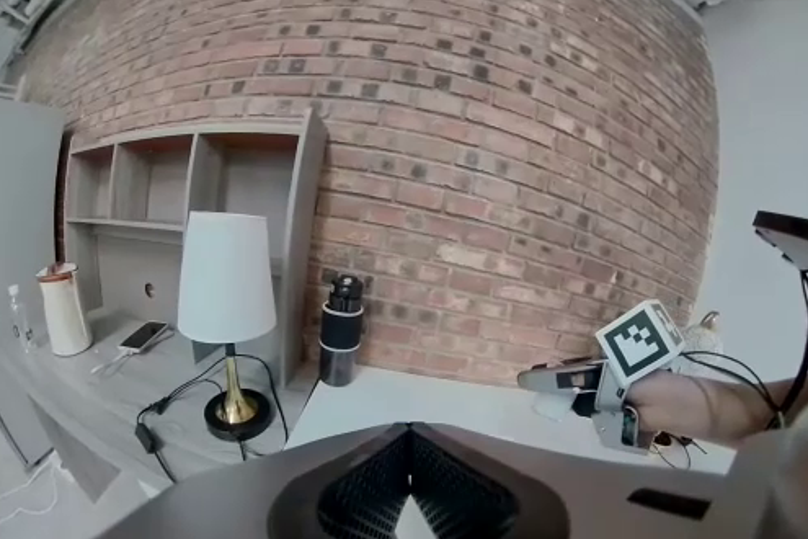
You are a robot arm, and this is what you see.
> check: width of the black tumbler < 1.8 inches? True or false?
False.
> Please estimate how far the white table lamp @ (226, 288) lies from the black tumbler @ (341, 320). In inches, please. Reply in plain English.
Looks like 9.6 inches.
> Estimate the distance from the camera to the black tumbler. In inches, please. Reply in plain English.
I'd say 19.8 inches.
